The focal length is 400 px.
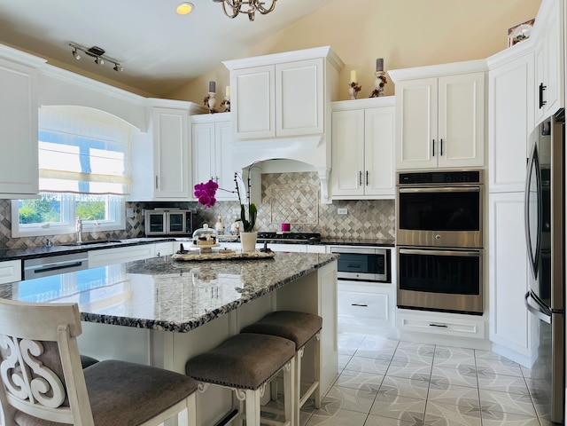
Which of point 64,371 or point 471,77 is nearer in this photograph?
point 64,371

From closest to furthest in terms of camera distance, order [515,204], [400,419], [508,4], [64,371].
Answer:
[64,371]
[400,419]
[515,204]
[508,4]

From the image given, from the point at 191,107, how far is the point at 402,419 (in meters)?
4.01

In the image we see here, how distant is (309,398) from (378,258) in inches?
66.1

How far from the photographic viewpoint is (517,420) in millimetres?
2361

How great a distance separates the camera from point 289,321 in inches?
88.7

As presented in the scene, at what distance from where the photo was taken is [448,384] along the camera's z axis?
2.84 meters

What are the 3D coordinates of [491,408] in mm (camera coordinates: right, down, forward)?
(1287, 1210, 2506)

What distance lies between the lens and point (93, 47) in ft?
13.4

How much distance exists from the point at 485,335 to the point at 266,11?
3109 millimetres

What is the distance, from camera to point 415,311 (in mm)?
3703

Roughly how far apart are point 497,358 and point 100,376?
10.4 feet

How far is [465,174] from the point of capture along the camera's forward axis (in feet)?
11.6

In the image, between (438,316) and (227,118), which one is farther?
(227,118)

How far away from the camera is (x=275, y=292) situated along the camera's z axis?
264 cm

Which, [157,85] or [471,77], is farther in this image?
[157,85]

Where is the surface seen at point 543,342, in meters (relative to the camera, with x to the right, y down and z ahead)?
(1.45, 0.72, 2.25)

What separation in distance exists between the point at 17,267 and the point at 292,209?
2.80 meters

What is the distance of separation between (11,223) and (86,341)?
256 cm

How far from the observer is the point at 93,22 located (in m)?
3.72

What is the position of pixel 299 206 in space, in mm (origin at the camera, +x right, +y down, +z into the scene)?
(195, -79, 4801)

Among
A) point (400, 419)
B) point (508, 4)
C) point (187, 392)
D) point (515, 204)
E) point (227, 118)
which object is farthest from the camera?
point (227, 118)

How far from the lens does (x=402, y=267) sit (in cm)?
373
